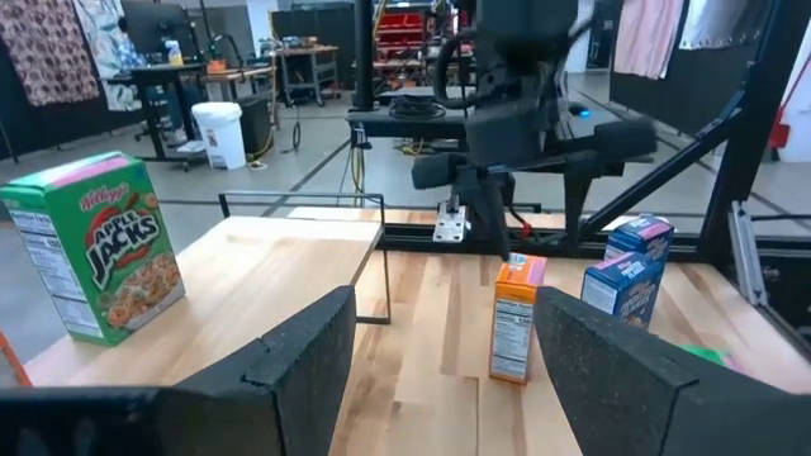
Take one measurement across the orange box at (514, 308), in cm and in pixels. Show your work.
Physical size ≈ 13.6 cm
Edge pixels: (503, 379), (524, 255)
Size in pixels = √((524 − 503)² + (379 − 255)²) = 126 px
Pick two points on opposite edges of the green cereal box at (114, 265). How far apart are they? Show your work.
Physical size ≈ 12.6 cm
Edge pixels: (64, 164), (143, 323)
Size in pixels = √((143 − 64)² + (323 − 164)²) = 178 px
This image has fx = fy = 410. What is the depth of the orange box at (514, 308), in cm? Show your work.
Distance = focal length × physical size / size in pixels = 410 × 13.6 / 126 = 44.3 cm
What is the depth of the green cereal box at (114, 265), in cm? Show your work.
Distance = focal length × physical size / size in pixels = 410 × 12.6 / 178 = 29.0 cm
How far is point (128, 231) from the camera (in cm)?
29.7
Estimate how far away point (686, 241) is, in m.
0.672
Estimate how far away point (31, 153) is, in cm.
430.9
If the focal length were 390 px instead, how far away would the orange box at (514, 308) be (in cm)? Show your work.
Distance = focal length × physical size / size in pixels = 390 × 13.6 / 126 = 42.1 cm
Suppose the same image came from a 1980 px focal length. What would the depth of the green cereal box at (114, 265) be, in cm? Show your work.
Distance = focal length × physical size / size in pixels = 1980 × 12.6 / 178 = 140.2 cm
